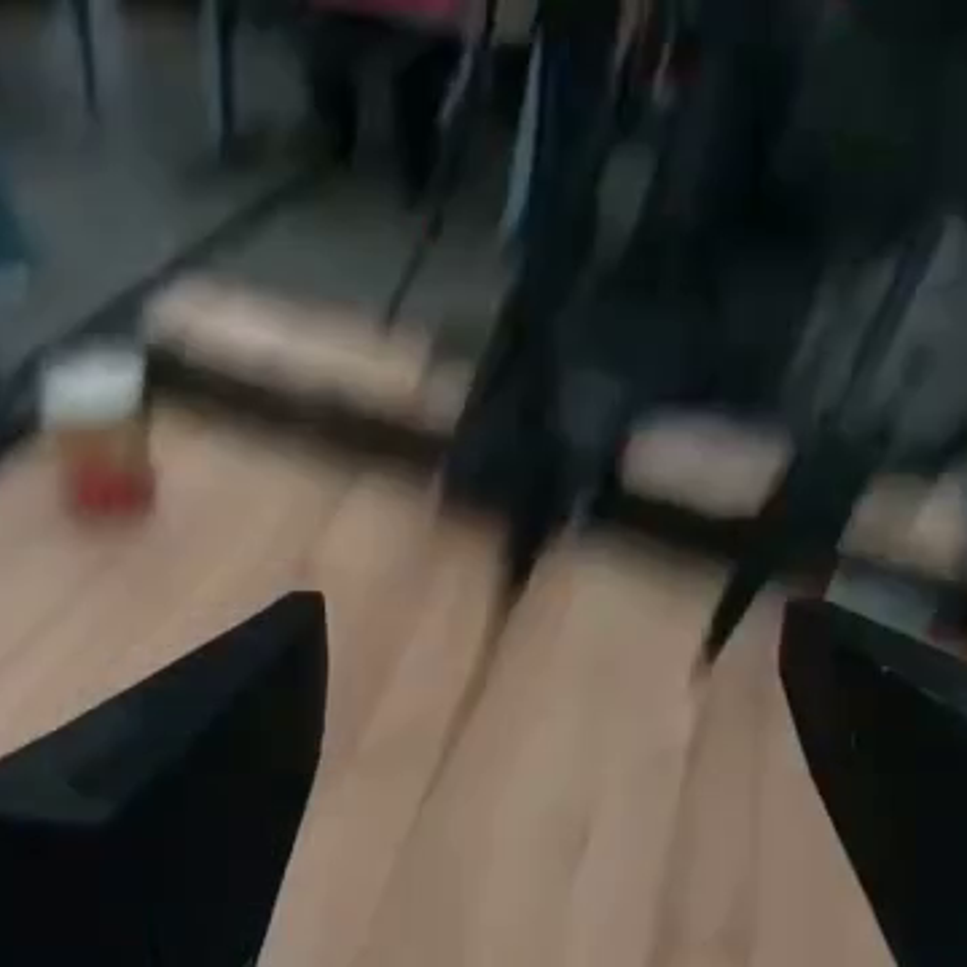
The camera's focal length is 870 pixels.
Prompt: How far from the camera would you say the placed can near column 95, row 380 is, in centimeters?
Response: 58.1 cm

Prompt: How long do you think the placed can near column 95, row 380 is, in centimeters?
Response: 11.8 cm

